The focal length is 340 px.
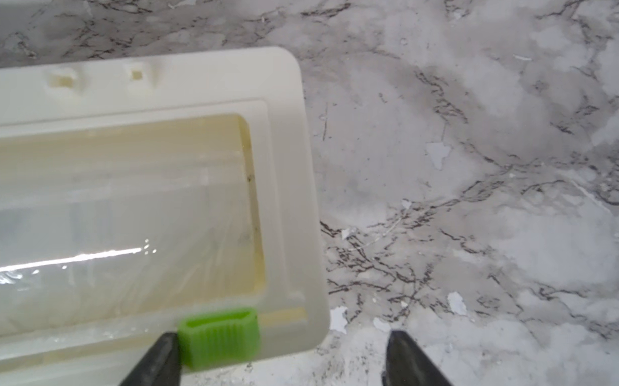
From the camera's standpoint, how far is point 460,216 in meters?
0.207

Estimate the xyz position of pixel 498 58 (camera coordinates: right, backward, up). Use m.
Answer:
(0.115, -0.215, 0.078)

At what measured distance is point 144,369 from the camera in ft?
0.260

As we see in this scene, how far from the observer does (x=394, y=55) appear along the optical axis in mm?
200

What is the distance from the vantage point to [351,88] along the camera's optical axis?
19.4 cm

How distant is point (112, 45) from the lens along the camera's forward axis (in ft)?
0.537

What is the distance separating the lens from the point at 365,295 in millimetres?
193

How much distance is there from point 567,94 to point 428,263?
5.34 inches

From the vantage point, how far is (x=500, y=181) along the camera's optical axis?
0.214 m

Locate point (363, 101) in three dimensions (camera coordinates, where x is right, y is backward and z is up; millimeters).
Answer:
(30, -195, 50)

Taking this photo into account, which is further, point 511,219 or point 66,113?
point 511,219

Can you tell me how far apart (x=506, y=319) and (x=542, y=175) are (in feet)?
0.271

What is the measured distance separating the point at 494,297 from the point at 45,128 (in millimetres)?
230

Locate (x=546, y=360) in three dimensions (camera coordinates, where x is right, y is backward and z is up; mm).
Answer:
(134, -217, -88)

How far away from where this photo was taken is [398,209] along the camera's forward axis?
199mm

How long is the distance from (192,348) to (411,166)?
15.0 centimetres

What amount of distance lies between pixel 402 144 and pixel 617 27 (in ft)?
0.562

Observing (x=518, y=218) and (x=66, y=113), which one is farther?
(x=518, y=218)

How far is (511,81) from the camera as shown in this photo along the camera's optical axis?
21.7cm

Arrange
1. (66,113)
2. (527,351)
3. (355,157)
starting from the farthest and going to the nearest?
1. (527,351)
2. (355,157)
3. (66,113)

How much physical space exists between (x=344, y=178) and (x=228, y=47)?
93 millimetres

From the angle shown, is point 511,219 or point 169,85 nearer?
point 169,85

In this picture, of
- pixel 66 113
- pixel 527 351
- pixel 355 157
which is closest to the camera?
pixel 66 113
